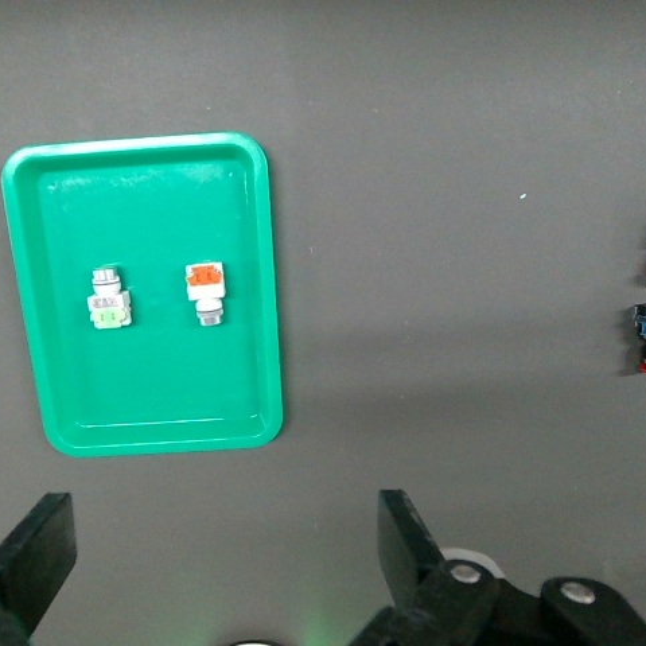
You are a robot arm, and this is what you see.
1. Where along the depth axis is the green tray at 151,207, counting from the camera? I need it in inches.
21.4 inches or so.
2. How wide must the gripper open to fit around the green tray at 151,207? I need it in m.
Something like 0.262 metres.
